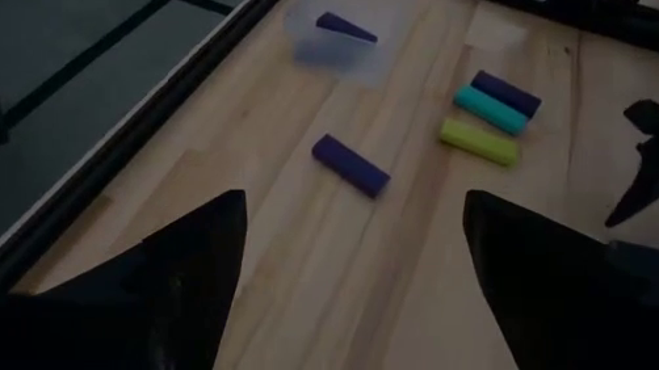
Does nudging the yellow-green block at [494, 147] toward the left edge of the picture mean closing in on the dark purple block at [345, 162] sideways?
yes
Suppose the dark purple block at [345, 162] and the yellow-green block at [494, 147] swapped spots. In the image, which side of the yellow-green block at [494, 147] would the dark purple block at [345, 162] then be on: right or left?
right
